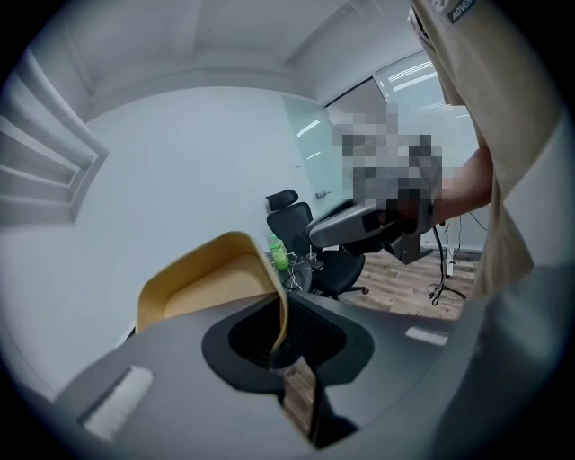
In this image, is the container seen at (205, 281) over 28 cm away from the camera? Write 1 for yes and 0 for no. 0
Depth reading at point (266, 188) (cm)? 130.3
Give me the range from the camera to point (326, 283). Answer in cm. 94.2
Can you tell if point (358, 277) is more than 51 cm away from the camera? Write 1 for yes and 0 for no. 1
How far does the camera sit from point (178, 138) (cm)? 84.0
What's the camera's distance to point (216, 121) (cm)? 99.9
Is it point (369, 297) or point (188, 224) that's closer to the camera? point (188, 224)
